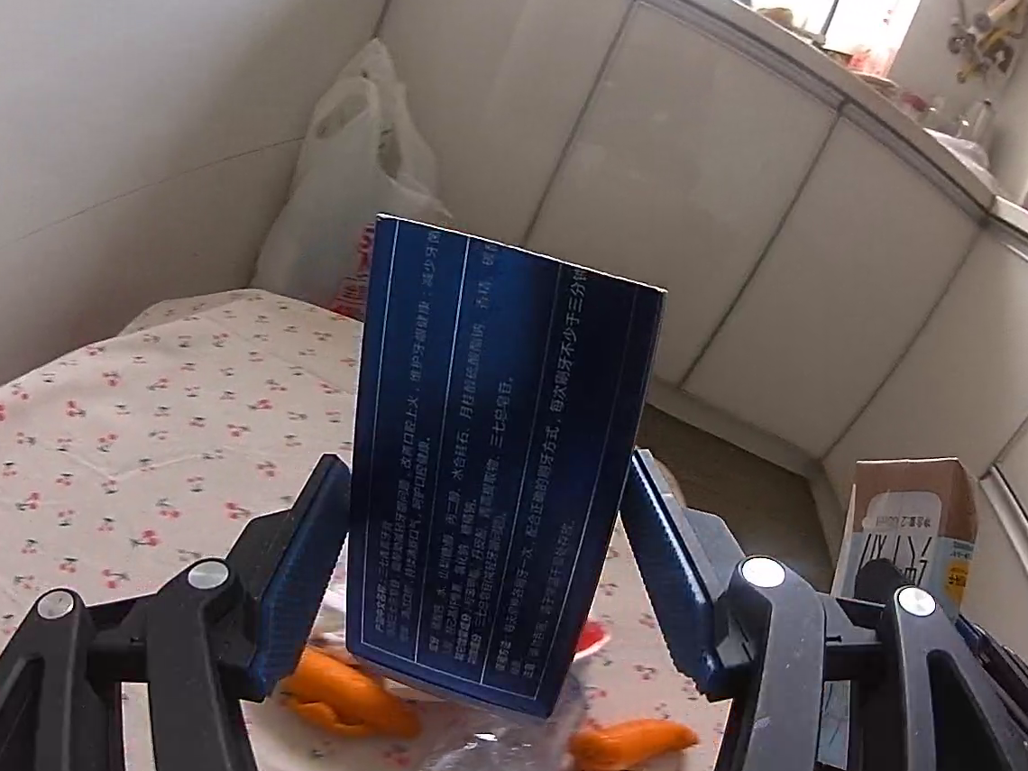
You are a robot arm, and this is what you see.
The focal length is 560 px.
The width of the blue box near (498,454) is 5.5 cm.
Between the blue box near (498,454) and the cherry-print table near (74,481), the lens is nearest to the blue box.
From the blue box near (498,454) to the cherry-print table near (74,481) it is 33.4 cm.
